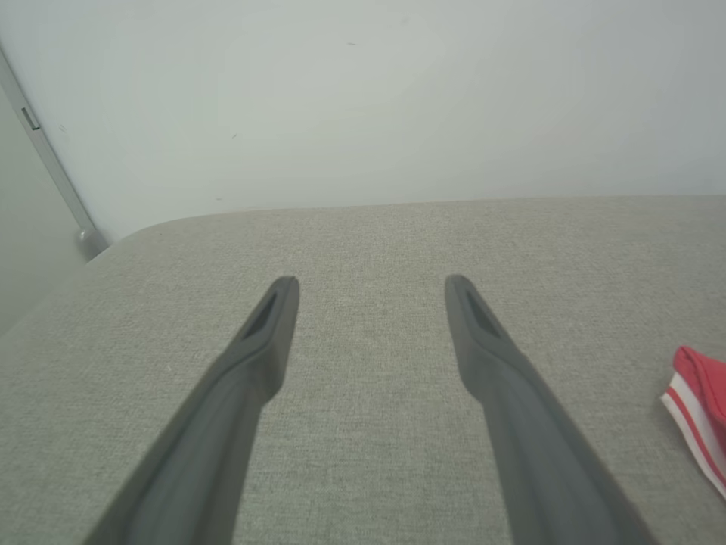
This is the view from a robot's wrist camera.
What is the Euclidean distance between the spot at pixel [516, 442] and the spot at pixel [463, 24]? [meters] 0.571
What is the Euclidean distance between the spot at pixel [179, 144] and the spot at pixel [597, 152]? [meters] 0.699
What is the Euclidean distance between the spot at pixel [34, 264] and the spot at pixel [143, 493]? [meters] 0.812
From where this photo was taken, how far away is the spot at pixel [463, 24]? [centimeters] 48.4
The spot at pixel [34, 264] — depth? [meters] 0.662
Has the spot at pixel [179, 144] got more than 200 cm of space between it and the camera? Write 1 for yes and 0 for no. 0
